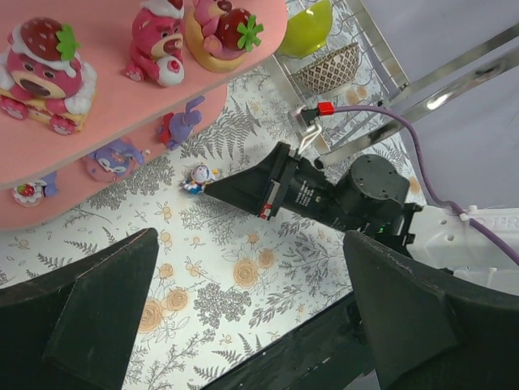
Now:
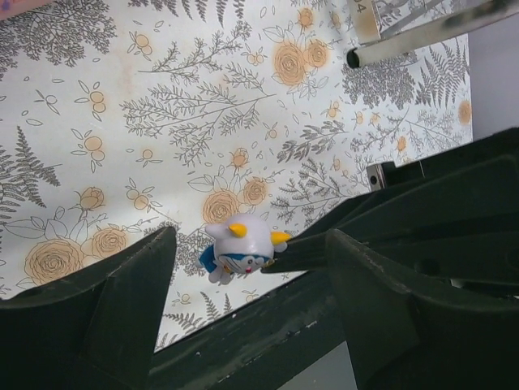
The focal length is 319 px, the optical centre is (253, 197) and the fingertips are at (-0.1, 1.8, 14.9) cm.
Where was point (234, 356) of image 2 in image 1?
[268, 388]
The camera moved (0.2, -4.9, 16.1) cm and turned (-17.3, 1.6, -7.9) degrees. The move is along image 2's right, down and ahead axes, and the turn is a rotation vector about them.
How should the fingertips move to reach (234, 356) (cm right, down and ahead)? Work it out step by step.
Same point in image 1: (268, 388)
Lens distortion: small
Without the rotation = (268, 388) rotated by (17.3, -1.6, 7.9) degrees = (241, 274)
Disparity in y = 274 − 356 = -82 px
Pixels from centre = 274 − 197 = 77 px
Depth = (focal length × move down − pixels from centre × move ahead) / disparity = (319 × (-4.9) − 77 × 16.1) / (-82) = (-1563.1 − 1239.7) / (-82) = -2802.8 / (-82) = 34.2 cm
Right of the camera = (x − centre x) × depth / focal length = (234 − 253) × 34.2 / 319 = -2.0 cm
Down from the camera = (y − centre y) × depth / focal length = (356 − 197) × 34.2 / 319 = 17.0 cm
Offset = (right, down, depth) − fingertips = (-2.0, 17.0, 34.2) − (-0.1, 1.8, 14.9) = (-1.9, 15.2, 19.3) cm
Between the fingers? no
